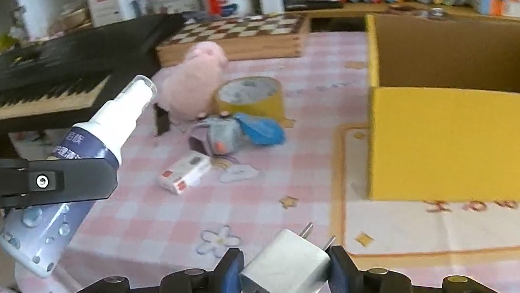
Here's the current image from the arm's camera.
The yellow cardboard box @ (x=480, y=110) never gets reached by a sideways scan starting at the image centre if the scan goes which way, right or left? left
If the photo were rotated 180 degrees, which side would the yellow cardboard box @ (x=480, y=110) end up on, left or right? left
